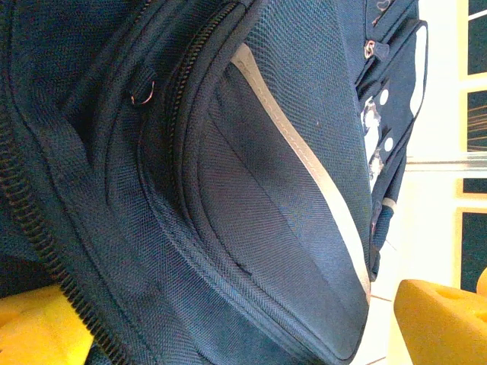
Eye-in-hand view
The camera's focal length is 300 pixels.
**Question:** Is the zipper seen at (183, 74) positioned less than 3.6 cm from the arm's fingertips? (Y/N)
**Answer:** N

**Question:** Would a 6 cm advance of the TCP along its approach vector fall short of the bag seen at (164, 110)? (Y/N)
**Answer:** N

**Question:** sideways + vertical offset from gripper axis to the bag seen at (164, 110)
No need to be exact.
**Answer:** 3 cm to the left / 5 cm up

